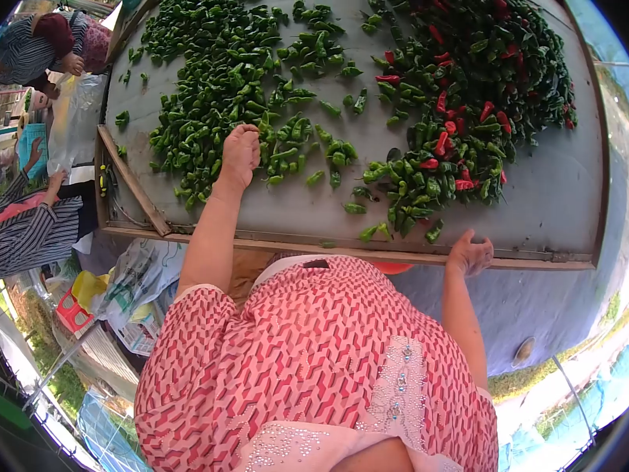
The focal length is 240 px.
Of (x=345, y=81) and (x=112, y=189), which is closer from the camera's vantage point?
(x=345, y=81)

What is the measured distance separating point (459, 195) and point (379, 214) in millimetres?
201

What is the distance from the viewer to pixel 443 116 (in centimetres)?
43.3

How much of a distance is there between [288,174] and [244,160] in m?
0.149

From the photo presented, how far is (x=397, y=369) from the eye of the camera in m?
0.194

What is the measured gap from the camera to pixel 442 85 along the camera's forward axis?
16.20 inches

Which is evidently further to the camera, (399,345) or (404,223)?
(404,223)

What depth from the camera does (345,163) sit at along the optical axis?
511mm

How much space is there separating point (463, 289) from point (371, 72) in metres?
0.517

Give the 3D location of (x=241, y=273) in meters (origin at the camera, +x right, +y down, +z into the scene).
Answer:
(-0.362, 0.190, 1.162)

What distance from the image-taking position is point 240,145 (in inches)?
15.57

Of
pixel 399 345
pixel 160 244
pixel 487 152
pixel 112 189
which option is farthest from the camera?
pixel 160 244

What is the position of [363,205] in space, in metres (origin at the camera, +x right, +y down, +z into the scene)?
(0.110, -0.070, 0.539)

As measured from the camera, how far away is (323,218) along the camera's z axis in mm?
561

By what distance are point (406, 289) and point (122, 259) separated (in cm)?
170.6

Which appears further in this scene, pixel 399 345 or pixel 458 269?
pixel 458 269

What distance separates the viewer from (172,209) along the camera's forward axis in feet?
2.071

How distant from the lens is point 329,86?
48.1cm

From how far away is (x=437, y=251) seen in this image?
0.536 meters

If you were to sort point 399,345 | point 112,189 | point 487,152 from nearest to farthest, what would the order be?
point 399,345 → point 487,152 → point 112,189

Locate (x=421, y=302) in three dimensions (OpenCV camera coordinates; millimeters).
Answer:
(751, 466, 1530)

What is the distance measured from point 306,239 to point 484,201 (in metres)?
0.449

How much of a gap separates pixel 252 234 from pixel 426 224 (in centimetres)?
42.8
